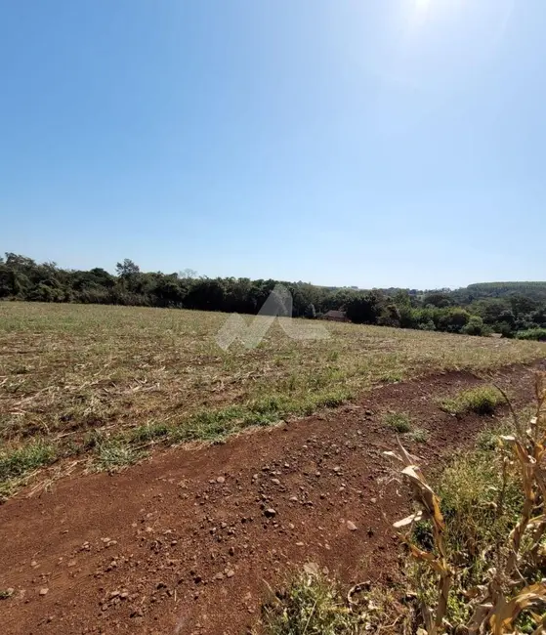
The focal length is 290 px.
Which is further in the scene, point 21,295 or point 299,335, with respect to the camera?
point 21,295

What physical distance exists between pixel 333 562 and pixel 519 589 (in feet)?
3.84

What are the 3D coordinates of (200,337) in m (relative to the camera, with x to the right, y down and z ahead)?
(-3.03, 0.84, 12.33)

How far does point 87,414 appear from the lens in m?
4.43

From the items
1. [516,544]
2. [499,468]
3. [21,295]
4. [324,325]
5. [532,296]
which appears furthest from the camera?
[532,296]

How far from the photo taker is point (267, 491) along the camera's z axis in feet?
9.69

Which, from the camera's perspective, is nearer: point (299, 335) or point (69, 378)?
point (69, 378)

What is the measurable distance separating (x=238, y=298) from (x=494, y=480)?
37.9 metres

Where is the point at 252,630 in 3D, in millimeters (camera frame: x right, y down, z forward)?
(-124, 1889, 1772)

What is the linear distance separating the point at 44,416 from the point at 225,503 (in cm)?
341

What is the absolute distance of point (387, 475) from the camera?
3.29 m

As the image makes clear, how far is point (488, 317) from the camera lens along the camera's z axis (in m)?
40.6

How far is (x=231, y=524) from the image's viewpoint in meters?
2.55

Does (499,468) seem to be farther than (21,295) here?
No

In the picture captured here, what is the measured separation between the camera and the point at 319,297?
45.0m

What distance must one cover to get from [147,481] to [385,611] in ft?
7.67

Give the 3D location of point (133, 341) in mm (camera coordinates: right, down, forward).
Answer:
(-5036, 863, 10594)

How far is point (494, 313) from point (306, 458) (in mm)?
50602

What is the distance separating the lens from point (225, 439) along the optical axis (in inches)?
150

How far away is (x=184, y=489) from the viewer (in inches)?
115

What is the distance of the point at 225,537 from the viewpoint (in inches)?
95.0

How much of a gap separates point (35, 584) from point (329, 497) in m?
2.37

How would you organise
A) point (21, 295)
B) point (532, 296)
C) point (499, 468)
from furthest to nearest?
point (532, 296)
point (21, 295)
point (499, 468)
